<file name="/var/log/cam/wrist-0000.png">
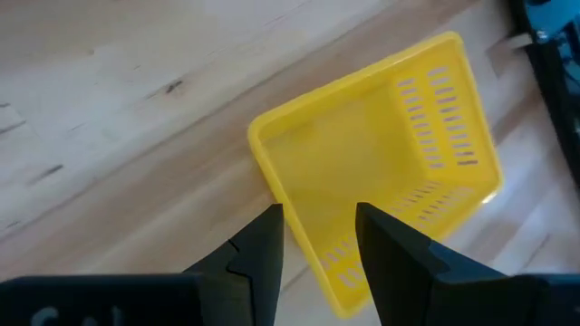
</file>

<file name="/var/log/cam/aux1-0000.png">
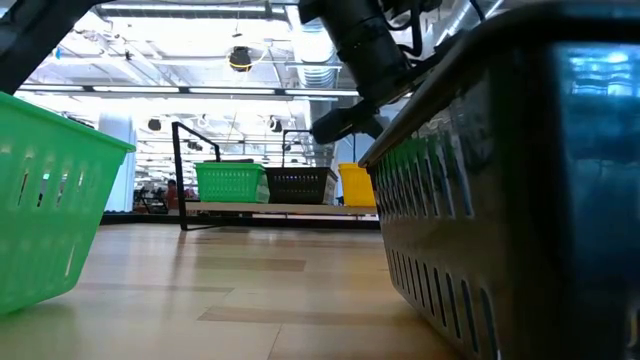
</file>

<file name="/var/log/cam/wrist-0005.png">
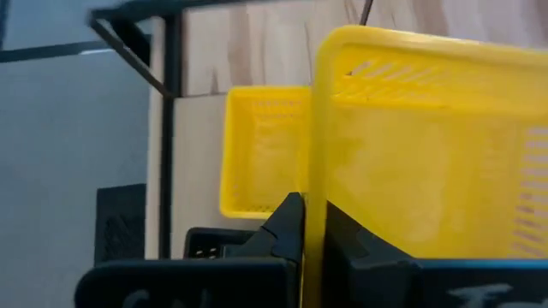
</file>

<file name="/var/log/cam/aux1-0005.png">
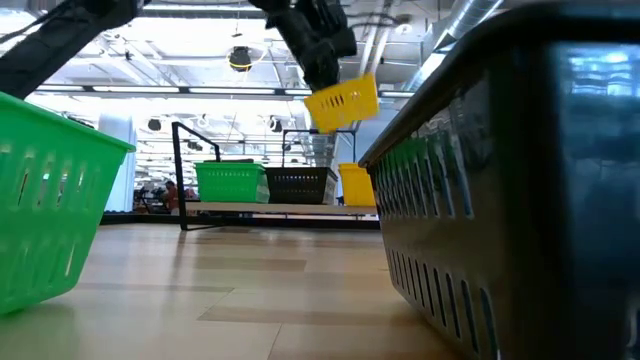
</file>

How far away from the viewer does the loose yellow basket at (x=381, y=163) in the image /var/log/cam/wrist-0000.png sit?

9.1 inches

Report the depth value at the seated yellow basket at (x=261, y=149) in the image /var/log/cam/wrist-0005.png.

11.4 inches

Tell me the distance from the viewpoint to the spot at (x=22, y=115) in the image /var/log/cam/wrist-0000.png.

5.7 inches

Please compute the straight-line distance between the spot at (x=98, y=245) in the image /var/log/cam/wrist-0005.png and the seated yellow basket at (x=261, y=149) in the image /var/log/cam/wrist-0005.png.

21.7 inches

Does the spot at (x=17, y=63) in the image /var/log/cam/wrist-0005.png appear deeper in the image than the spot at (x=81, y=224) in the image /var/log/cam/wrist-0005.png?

Yep

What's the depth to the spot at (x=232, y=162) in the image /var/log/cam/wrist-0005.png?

9.5 inches

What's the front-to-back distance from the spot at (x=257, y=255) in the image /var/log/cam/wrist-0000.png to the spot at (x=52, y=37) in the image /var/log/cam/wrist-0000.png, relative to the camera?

3.2 inches

